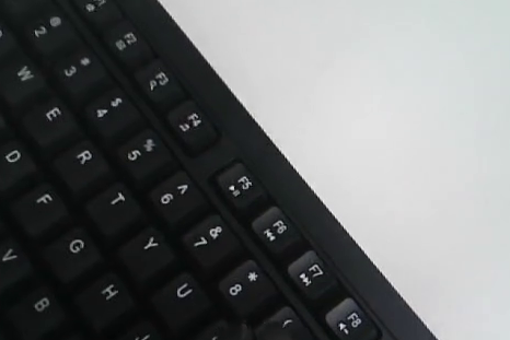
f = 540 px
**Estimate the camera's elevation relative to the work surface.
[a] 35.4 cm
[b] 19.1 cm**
[b] 19.1 cm

